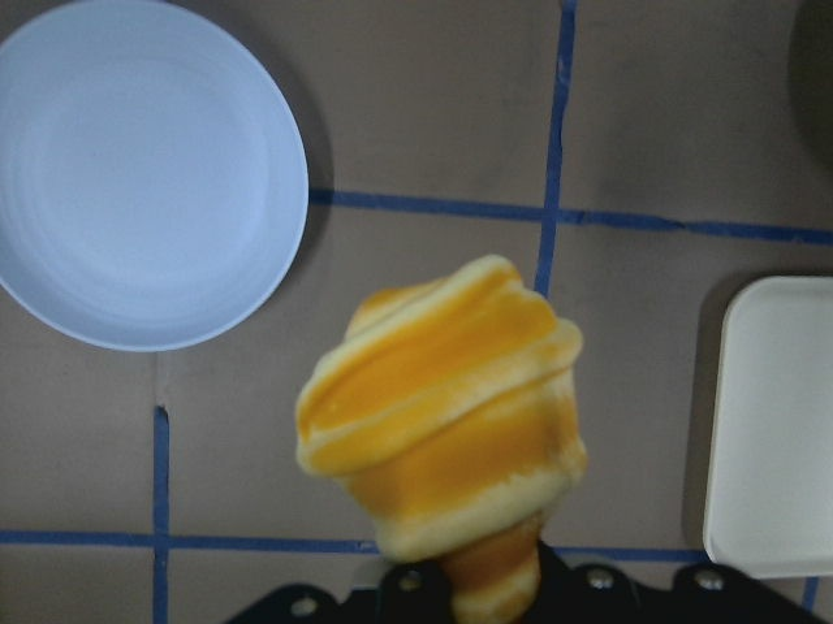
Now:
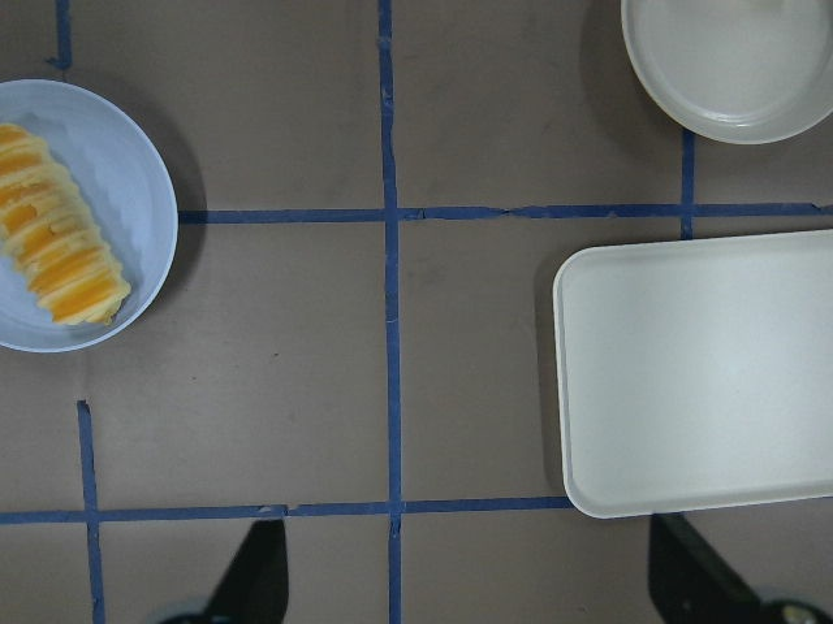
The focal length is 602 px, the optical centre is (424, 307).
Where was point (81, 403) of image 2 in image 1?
[159, 410]
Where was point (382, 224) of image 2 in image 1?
[538, 225]
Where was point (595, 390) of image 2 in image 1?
[751, 436]
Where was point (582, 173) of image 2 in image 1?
[773, 188]
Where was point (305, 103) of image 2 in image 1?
[465, 71]
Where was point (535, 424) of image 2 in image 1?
[680, 468]
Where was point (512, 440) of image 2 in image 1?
[652, 484]
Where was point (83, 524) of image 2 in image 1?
[150, 550]
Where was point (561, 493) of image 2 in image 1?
[698, 546]
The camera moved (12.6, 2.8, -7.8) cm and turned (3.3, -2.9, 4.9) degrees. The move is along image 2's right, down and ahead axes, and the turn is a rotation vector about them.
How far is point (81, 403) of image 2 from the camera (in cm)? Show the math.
Same point in image 1: (159, 410)
Lens distortion: small
Corrected for the turn = (159, 410) rotated by (-3.3, 2.9, -4.9) degrees = (203, 464)
Shift in x = 203 - 81 = 122 px
Pixels from centre = 203 - 424 = -221 px
Depth = (focal length × move right - pixels from centre × move ahead) / shift = (602 × 12.6 - (-221) × (-7.8)) / 122 = (7585.2 - 1723.8) / 122 = 5861.4 / 122 = 48.0 cm
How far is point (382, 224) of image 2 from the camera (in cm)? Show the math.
Same point in image 1: (538, 225)
Lens distortion: small
Corrected for the turn = (538, 225) rotated by (-3.3, 2.9, -4.9) degrees = (563, 249)
Shift in x = 563 - 382 = 181 px
Pixels from centre = 563 - 424 = 139 px
Depth = (focal length × move right - pixels from centre × move ahead) / shift = (602 × 12.6 - 139 × (-7.8)) / 181 = (7585.2 - (-1084.2)) / 181 = 8669.4 / 181 = 47.9 cm
